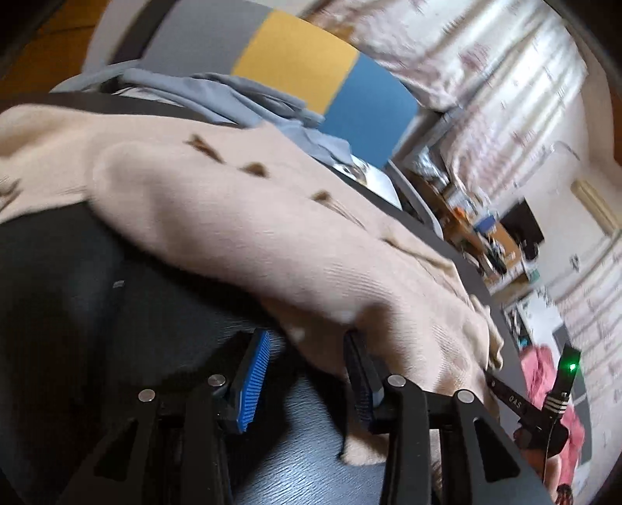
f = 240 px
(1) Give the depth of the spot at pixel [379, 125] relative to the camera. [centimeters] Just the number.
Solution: 83.1
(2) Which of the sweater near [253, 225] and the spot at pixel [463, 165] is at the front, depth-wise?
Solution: sweater near [253, 225]
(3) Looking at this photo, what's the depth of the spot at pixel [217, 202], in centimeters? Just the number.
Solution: 11.1
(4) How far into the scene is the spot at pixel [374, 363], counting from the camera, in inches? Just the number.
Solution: 3.5
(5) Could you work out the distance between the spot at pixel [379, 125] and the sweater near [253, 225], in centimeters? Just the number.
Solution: 98.3
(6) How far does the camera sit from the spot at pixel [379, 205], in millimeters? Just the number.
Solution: 426
